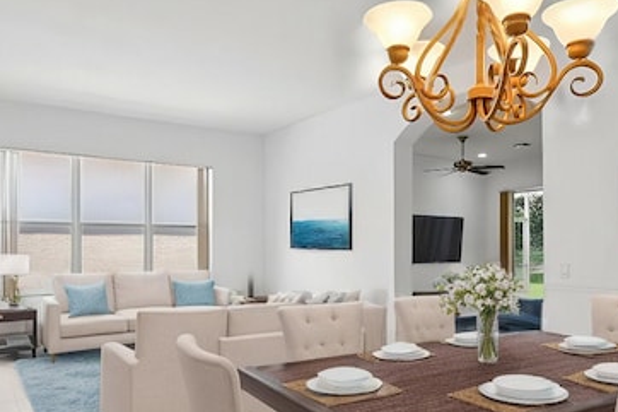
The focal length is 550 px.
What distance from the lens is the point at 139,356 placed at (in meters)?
3.13

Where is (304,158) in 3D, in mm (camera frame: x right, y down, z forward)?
(-54, -606, 7220)

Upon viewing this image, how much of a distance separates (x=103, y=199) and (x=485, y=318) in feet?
19.6

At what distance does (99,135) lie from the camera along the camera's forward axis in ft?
22.8

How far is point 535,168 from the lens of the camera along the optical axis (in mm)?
9052

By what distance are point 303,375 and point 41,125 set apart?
5707 mm

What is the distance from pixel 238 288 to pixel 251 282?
218 millimetres

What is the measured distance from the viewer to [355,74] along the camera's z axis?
5365 millimetres

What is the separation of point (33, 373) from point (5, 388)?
1.62ft

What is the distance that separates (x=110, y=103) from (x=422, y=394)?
5645 millimetres

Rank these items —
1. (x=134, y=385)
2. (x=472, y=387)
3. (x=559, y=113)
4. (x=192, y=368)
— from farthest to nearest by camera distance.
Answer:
(x=559, y=113) > (x=134, y=385) > (x=472, y=387) > (x=192, y=368)

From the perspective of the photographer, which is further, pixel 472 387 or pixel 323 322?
pixel 323 322

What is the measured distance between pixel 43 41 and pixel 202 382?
397 centimetres

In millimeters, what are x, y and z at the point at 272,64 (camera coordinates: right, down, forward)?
(-329, -1265, 5084)

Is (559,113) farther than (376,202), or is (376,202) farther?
(376,202)

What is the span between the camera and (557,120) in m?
4.30

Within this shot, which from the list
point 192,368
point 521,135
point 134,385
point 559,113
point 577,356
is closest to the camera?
point 192,368

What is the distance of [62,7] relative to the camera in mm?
3954

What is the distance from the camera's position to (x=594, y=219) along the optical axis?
401 cm

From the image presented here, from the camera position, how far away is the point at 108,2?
3.87m

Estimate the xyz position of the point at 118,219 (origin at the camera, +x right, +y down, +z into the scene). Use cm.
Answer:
(-249, 19, 727)

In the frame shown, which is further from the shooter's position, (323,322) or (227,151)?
(227,151)

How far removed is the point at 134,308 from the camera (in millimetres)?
6668
